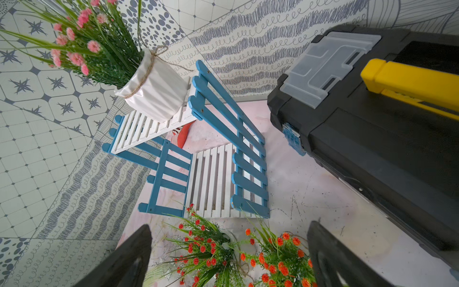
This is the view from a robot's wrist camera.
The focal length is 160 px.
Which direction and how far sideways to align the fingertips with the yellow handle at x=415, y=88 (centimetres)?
I'd say 17.5 centimetres to the right.
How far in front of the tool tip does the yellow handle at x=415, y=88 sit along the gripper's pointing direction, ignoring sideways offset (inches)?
Estimated 3.7 inches.
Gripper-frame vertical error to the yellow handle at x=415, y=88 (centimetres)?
Shift 6.2 centimetres up.
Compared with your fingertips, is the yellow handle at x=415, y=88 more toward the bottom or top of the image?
The yellow handle at x=415, y=88 is nearer the top of the image than the fingertips.
